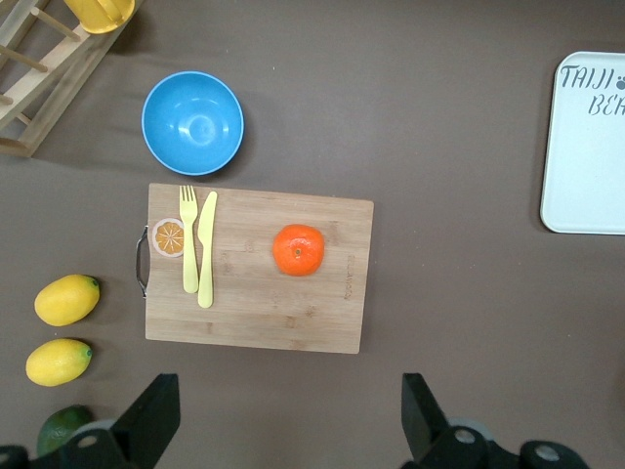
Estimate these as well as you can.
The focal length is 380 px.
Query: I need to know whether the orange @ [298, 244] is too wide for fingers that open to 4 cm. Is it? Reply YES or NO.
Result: YES
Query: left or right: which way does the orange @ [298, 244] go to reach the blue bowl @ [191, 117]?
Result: Left
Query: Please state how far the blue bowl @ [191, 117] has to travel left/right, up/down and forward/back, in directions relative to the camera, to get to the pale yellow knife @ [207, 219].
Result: Right by 1.8 cm / down by 14.4 cm / forward by 1.5 cm
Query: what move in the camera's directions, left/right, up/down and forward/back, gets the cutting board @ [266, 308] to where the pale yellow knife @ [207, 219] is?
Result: Left by 8.3 cm / up by 13.4 cm / back by 2.2 cm
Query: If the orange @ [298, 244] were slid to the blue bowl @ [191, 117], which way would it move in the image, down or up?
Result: Up
